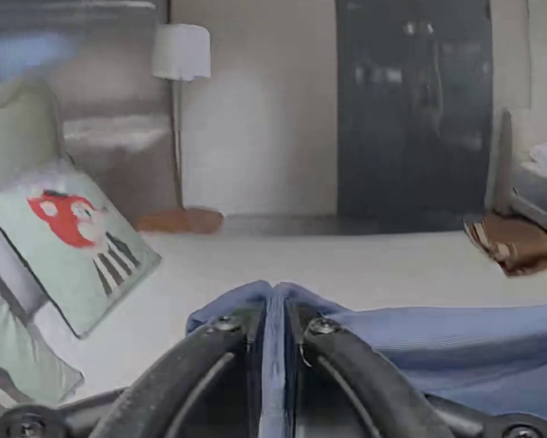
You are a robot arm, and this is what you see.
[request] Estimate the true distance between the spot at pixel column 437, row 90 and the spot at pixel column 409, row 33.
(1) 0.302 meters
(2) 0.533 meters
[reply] 2
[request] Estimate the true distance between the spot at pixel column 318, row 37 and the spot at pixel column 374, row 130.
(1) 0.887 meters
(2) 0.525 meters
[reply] 1
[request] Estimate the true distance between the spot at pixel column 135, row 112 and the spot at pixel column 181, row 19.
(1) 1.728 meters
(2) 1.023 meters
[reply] 2
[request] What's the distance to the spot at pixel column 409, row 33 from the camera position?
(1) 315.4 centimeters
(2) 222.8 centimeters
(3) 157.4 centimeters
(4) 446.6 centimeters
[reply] 2
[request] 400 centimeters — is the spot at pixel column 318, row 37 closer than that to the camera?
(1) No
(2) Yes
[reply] 2
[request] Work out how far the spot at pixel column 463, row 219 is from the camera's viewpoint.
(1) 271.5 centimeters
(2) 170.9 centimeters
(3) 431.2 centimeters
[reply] 1
